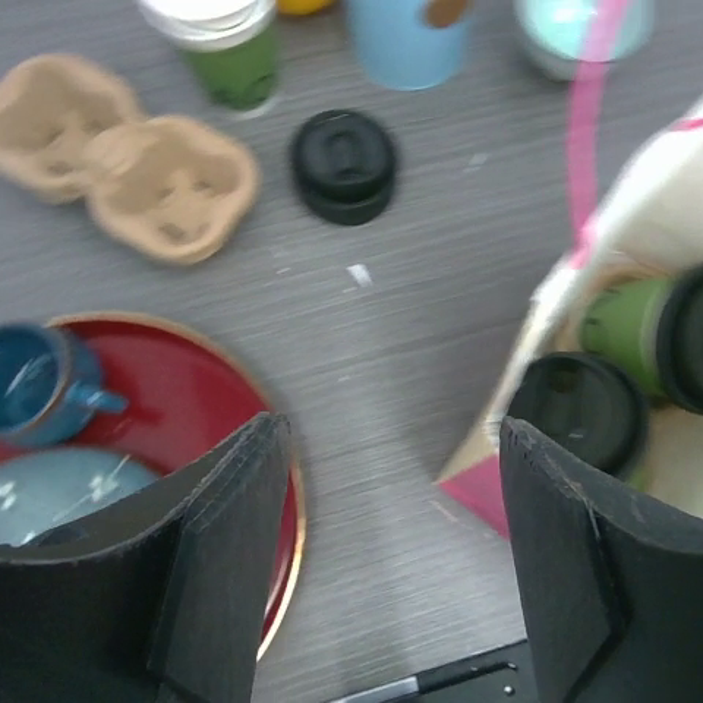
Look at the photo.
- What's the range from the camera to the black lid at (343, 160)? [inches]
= 17.5
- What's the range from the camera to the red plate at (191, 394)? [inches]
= 16.9
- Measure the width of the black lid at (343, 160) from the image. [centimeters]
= 8.0
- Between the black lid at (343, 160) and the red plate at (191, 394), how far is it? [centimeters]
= 21.3
